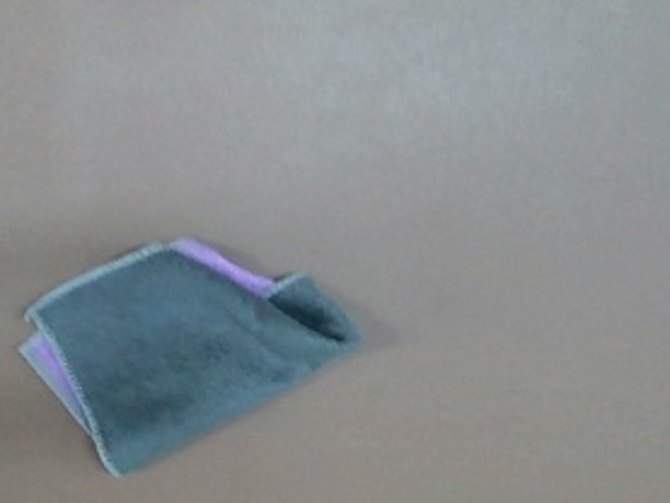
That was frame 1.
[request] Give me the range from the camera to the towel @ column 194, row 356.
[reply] 22.4in
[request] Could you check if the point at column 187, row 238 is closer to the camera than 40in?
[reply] yes
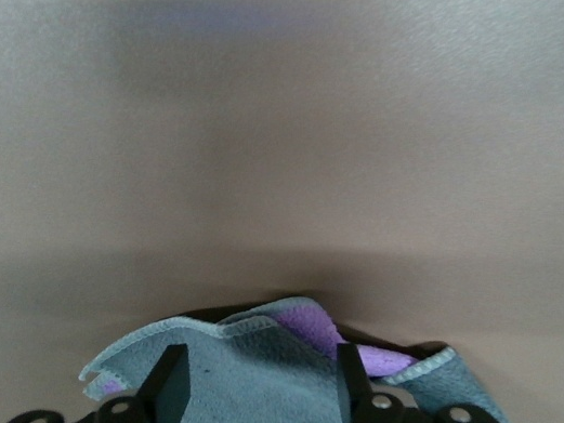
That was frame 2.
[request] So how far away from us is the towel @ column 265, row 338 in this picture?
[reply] 6.6in
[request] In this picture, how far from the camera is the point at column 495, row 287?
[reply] 6.8in
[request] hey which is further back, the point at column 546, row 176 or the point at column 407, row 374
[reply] the point at column 407, row 374
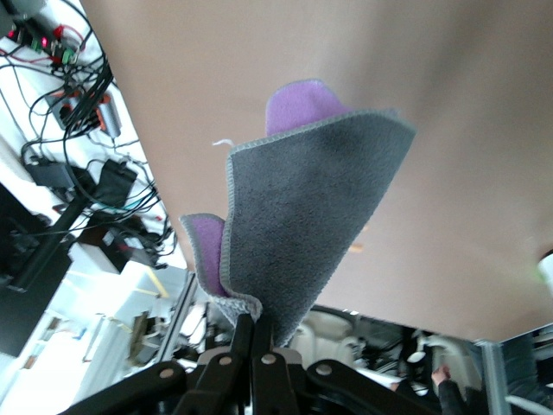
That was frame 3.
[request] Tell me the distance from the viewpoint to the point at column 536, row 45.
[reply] 16.3in
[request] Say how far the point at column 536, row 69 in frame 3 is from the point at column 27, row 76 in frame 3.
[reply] 34.7in
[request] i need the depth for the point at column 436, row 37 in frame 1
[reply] 22.6in
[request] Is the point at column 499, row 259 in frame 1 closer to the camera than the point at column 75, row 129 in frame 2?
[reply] no
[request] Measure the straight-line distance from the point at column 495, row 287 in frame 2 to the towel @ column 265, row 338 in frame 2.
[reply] 3.8in
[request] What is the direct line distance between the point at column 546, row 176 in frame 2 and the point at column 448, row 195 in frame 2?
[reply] 1.4in
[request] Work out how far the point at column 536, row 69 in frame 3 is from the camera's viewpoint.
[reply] 17.2in
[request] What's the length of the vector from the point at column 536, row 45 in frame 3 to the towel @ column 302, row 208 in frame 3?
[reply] 17.4in
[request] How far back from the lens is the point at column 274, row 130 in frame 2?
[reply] 6.1in
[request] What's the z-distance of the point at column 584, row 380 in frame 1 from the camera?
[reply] 24.0in
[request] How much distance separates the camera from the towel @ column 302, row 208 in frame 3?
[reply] 6.9in
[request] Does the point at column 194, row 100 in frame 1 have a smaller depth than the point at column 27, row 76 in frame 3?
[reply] yes
